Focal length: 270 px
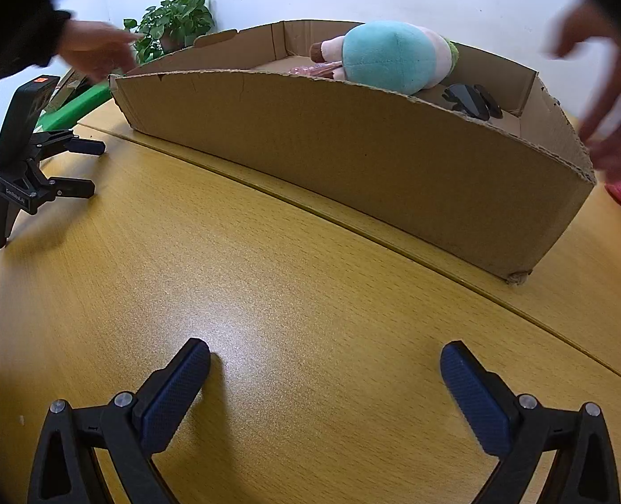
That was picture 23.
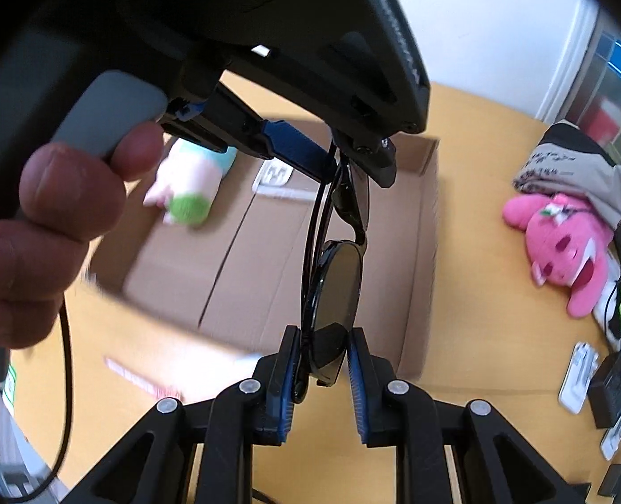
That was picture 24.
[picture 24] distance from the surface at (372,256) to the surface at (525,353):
26.9cm
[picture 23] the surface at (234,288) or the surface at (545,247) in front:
The surface at (545,247)
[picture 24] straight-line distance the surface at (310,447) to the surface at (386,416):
27.9cm
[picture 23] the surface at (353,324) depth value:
10.8cm
